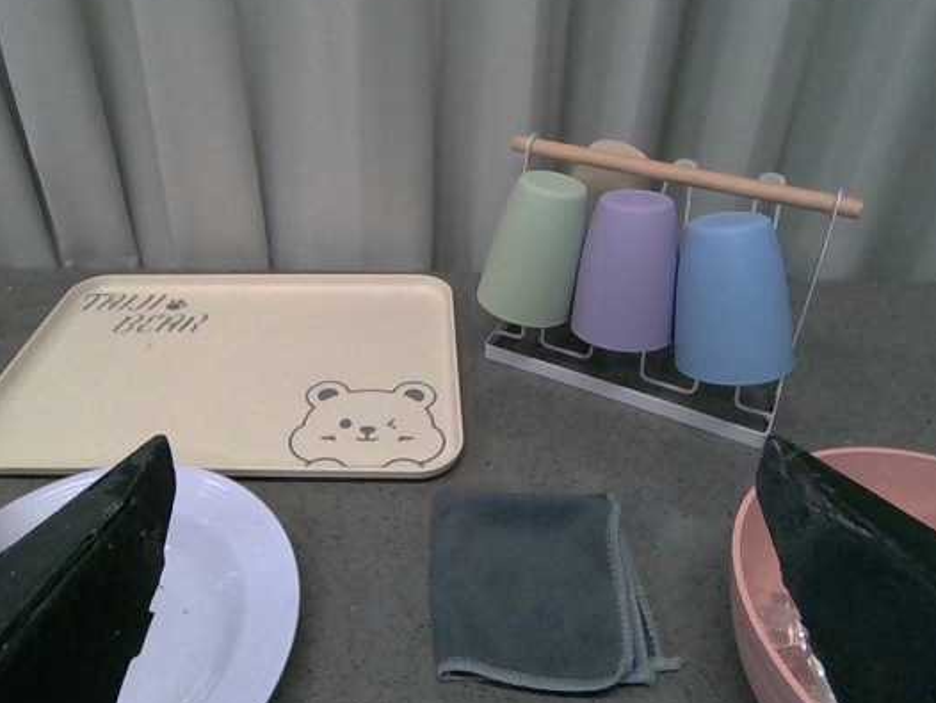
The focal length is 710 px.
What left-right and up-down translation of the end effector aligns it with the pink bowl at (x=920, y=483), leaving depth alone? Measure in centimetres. right by 27.5 and down by 20.7
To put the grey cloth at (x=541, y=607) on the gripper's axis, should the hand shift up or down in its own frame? down
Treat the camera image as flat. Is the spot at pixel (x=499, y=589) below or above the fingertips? Below.
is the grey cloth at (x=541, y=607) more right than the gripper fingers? Yes.
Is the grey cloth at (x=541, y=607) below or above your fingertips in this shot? Below.
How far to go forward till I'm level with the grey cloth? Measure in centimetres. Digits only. 18.1
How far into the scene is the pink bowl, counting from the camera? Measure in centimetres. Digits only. 37.7
